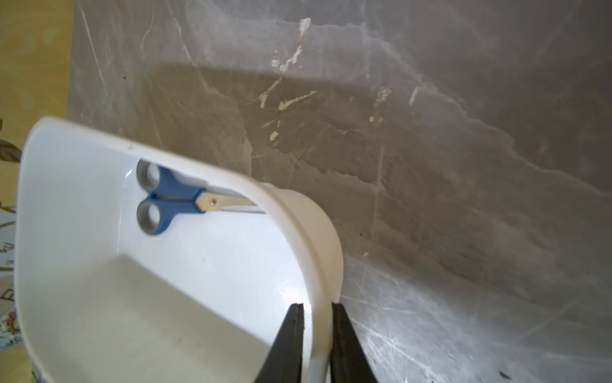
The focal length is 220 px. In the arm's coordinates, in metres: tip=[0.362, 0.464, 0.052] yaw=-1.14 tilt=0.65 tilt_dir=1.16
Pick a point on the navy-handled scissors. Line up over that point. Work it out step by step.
Navy-handled scissors: pixel (173, 198)
Where the gripper would land: (342, 283)
Gap right in the picture ≈ -0.152 m
Gap up in the picture ≈ 0.045 m
Picture right, in the arm's axes = (cos(yaw), sin(yaw)) = (cos(-1.14), sin(-1.14)) = (0.418, -0.909)
Picture up, in the arm's axes = (-sin(yaw), cos(yaw)) = (0.909, 0.418)
Move = gap right * picture right + gap up * picture up = -0.152 * (0.418, -0.909) + 0.045 * (0.909, 0.418) = (-0.023, 0.157) m
New position = tip + move = (0.362, 0.464) + (-0.023, 0.157) = (0.339, 0.621) m
Length of the move = sqrt((-0.023)^2 + 0.157^2) = 0.159 m
Already lined up (within 0.02 m)? 0.159 >= 0.02, so no
